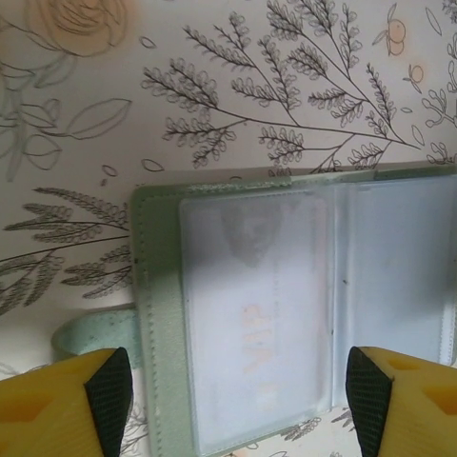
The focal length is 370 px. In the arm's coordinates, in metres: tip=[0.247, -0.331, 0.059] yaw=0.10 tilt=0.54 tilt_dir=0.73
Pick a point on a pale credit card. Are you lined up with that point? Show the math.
Pale credit card: at (252, 325)
Going straight down, the gripper lands at: (190, 316)
Gap right in the image ≈ 0.022 m
Gap up in the image ≈ -0.006 m
Image right, in the arm's axes = (cos(yaw), sin(yaw)) = (cos(0.10), sin(0.10)) = (0.995, 0.100)
Image up, in the arm's axes = (-sin(yaw), cos(yaw)) = (-0.100, 0.995)
Move = gap right × image right + gap up × image up = 0.022 × (0.995, 0.100) + (-0.006) × (-0.100, 0.995) = (0.022, -0.004) m
Target = tip + move = (0.247, -0.331) + (0.022, -0.004) = (0.269, -0.335) m
Distance to move = √(0.022² + (-0.004)²) = 0.022 m
Lined up (within 0.02 m)? 0.022 ≥ 0.02, so no
